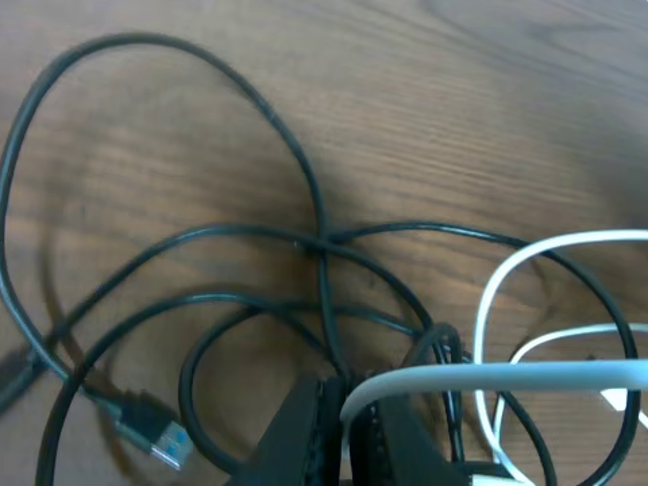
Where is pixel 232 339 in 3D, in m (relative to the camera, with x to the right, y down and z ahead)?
(-0.040, 0.043, 0.199)

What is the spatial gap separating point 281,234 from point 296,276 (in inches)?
0.91

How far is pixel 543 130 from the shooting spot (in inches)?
12.17

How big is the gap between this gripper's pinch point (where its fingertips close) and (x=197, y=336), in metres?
0.117

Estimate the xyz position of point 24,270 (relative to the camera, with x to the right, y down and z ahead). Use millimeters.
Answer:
(-126, 12, 191)

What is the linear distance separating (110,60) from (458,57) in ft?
0.765

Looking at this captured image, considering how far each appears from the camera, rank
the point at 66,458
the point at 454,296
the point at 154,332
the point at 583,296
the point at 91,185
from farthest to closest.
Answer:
the point at 583,296
the point at 454,296
the point at 91,185
the point at 154,332
the point at 66,458

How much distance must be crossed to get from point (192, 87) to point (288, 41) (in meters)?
0.075

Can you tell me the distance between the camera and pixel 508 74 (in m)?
0.327

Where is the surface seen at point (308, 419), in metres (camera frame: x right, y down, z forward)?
(-0.002, 0.028, 0.071)

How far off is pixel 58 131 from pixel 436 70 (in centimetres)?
23.8

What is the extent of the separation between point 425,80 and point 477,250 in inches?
5.09

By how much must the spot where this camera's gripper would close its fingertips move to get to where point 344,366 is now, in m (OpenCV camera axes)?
(0.005, 0.023, 0.106)

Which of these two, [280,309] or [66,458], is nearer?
[66,458]

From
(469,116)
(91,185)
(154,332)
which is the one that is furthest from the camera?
(469,116)

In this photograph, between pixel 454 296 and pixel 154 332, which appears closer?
pixel 154 332

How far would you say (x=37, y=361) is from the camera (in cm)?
17.8

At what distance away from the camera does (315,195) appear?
0.782 feet

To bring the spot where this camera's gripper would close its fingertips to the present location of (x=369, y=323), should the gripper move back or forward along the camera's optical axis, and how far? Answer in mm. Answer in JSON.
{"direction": "forward", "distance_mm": 122}

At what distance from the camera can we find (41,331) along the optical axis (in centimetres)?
18.3

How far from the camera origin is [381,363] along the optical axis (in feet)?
0.687

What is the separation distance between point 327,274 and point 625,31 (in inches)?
15.78

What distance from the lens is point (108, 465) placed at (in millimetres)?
169

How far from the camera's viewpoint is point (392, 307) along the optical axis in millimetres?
223

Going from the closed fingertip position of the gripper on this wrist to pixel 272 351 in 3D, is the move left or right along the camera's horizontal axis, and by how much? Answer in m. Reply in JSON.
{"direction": "left", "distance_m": 0.028}

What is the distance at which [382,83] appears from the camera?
290 millimetres

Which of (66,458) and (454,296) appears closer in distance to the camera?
(66,458)
